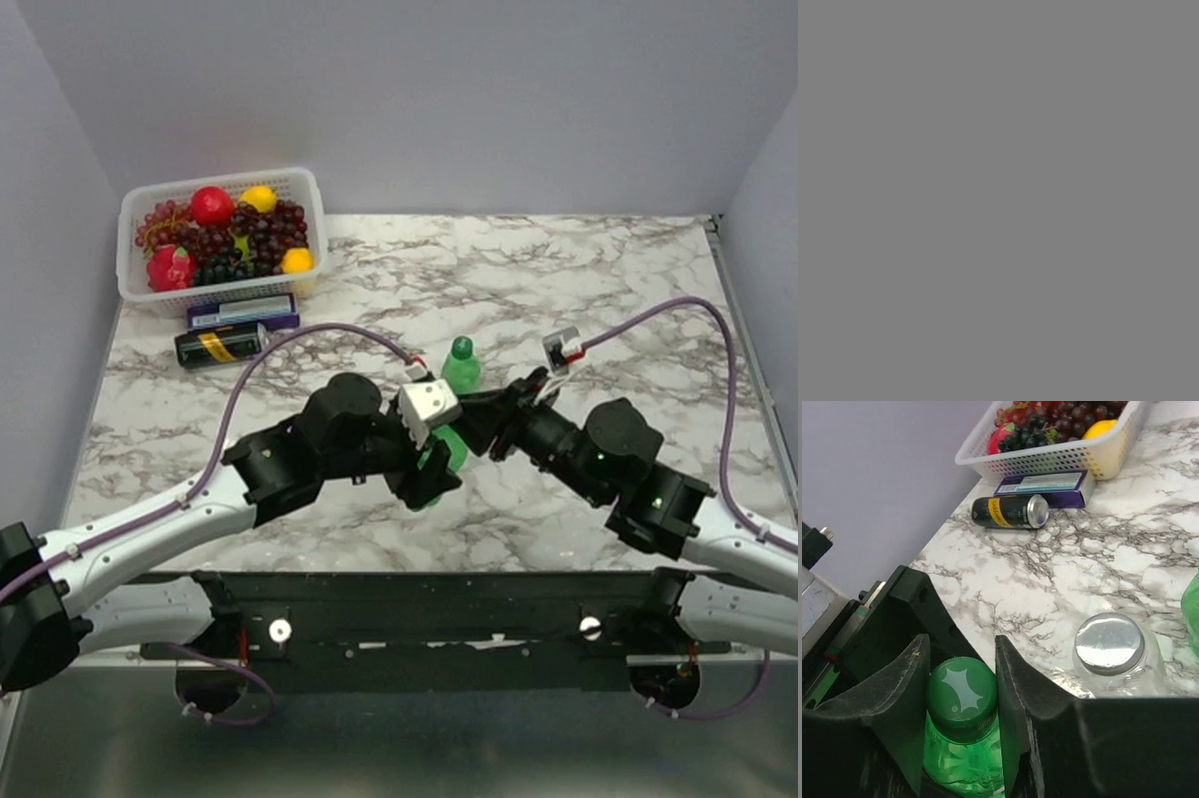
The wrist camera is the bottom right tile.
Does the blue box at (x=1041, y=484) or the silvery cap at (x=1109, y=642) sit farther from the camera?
blue box
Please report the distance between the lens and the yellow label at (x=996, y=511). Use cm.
58.6
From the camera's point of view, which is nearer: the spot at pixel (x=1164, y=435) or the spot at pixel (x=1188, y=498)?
spot at pixel (x=1188, y=498)
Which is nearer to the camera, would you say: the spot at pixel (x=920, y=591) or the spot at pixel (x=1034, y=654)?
spot at pixel (x=920, y=591)
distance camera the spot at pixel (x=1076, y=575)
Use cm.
48.6
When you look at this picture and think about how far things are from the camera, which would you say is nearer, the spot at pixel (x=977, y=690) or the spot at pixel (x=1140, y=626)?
spot at pixel (x=977, y=690)
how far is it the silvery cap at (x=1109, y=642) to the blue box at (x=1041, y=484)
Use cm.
39.4
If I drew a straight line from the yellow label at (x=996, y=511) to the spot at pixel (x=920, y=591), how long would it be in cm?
44.4
